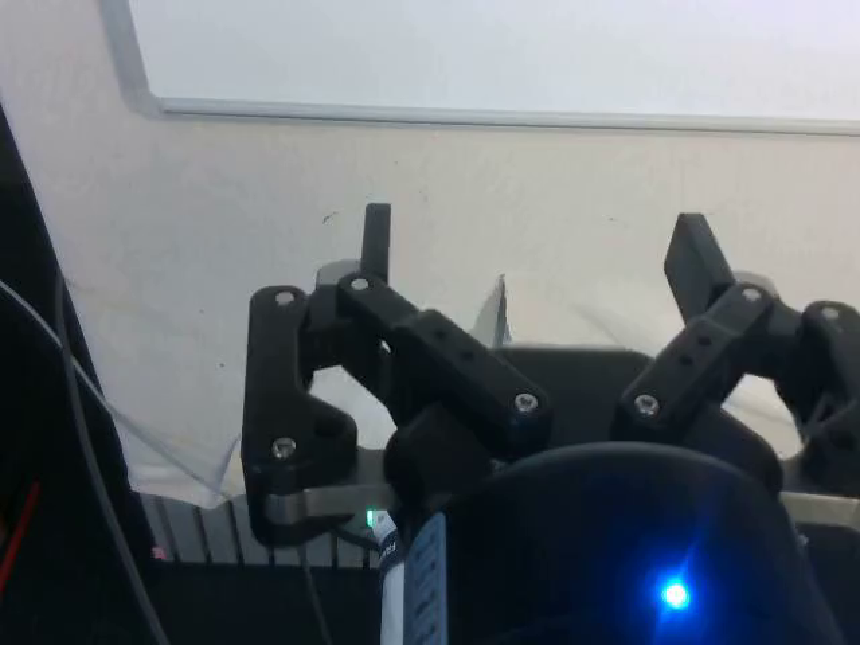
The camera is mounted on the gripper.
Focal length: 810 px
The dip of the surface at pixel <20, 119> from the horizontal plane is 0 deg.
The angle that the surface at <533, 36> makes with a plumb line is 89 deg.
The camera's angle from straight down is 46 deg.
